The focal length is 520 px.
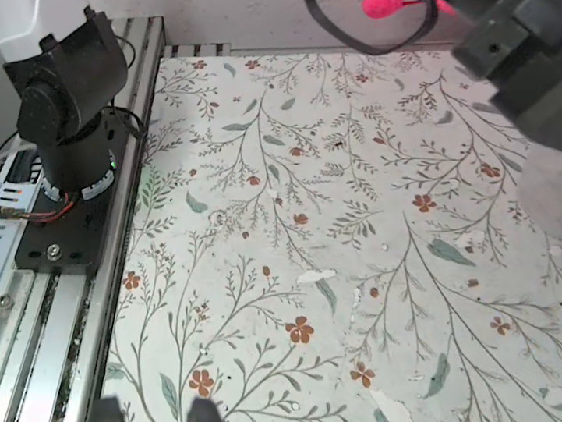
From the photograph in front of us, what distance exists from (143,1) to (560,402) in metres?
0.592

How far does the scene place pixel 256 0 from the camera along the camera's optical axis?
0.689 metres

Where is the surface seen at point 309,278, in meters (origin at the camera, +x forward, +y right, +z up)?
(0.425, 0.016, -0.045)

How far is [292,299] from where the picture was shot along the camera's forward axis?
0.410 m

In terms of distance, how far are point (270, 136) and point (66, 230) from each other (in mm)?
222

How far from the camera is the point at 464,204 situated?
1.608ft

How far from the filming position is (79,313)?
38.3 centimetres

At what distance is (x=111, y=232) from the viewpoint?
1.410 ft

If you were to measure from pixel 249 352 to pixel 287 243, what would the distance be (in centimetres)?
9.8

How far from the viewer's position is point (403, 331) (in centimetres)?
40.3

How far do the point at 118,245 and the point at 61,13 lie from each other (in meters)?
0.184

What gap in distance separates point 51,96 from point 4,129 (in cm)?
20.7

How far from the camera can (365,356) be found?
0.387m

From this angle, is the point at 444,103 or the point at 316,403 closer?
the point at 316,403

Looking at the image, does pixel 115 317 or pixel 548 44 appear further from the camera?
pixel 115 317

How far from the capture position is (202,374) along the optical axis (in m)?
0.365

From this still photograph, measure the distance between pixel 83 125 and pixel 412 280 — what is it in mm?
270

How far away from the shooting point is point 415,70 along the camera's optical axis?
0.627 metres

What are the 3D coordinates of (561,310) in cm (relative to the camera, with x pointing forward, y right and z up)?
(42.7, 18.2, -5.9)

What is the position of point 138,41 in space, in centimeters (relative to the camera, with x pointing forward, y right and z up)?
(64.5, -18.8, 20.7)

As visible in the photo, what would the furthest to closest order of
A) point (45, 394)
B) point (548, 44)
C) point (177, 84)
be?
1. point (177, 84)
2. point (45, 394)
3. point (548, 44)

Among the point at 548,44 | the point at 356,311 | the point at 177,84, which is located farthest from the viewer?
the point at 177,84

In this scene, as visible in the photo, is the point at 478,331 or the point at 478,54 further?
the point at 478,331
